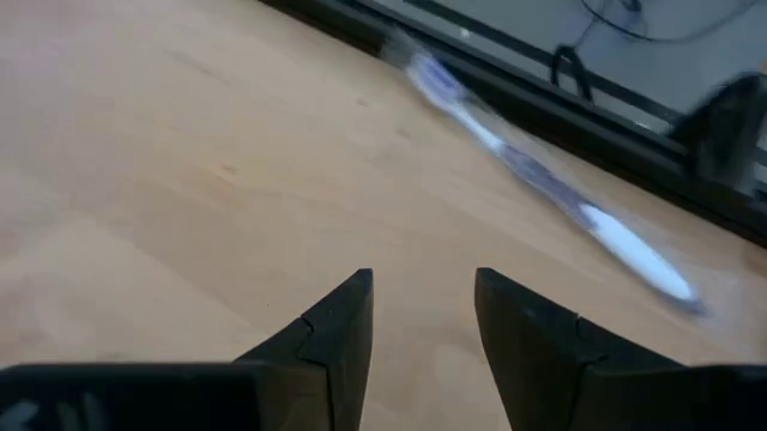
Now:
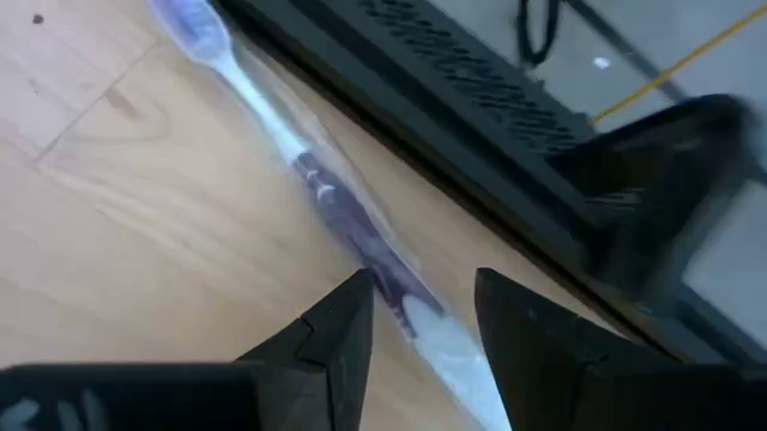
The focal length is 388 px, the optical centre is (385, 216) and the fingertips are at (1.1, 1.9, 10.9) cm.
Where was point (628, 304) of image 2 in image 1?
[730, 191]
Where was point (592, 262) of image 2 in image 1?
[689, 173]
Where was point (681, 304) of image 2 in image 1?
[761, 193]
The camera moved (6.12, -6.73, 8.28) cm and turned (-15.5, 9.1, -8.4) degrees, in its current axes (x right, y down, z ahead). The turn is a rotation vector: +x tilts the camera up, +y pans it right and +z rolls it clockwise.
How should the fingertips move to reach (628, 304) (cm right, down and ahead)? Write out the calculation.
Match in image 1: (730, 191)
Lens distortion: small
Without the rotation = (730, 191) rotated by (15.5, -9.1, 8.4) degrees = (649, 134)
Shift in y = 134 - 304 = -170 px
Pixels from centre = 134 - 216 = -82 px
Depth = (focal length * move down - pixels from centre * move ahead) / shift = (388 * (-6.73) - (-82) * 8.28) / (-170) = (-2611.24 - (-678.96)) / (-170) = -1932.28 / (-170) = 11.4 cm
Right of the camera = (x - centre x) * depth / focal length = (628 - 385) * 11.4 / 388 = 7.1 cm
Down from the camera = (y - centre y) * depth / focal length = (304 - 216) * 11.4 / 388 = 2.6 cm
From the fingertips = (right, down, depth) - fingertips = (7.1, 2.6, 11.4) - (1.1, 1.9, 10.9) = (6.0, 0.7, 0.5) cm
Would the fingertips close on that exact spot? no
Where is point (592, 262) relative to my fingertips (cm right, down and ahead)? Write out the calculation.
Match in image 1: (689, 173)
Lens distortion: small
Without the rotation = (689, 173) rotated by (15.5, -9.1, 8.4) degrees = (622, 111)
Shift in y = 111 - 262 = -151 px
Pixels from centre = 111 - 216 = -105 px
Depth = (focal length * move down - pixels from centre * move ahead) / shift = (388 * (-6.73) - (-105) * 8.28) / (-151) = (-2611.24 - (-869.4)) / (-151) = -1741.84 / (-151) = 11.5 cm
Right of the camera = (x - centre x) * depth / focal length = (592 - 385) * 11.5 / 388 = 6.1 cm
Down from the camera = (y - centre y) * depth / focal length = (262 - 216) * 11.5 / 388 = 1.4 cm
From the fingertips = (right, down, depth) - fingertips = (6.1, 1.4, 11.5) - (1.1, 1.9, 10.9) = (5.0, -0.5, 0.6) cm
Would the fingertips close on that exact spot? no
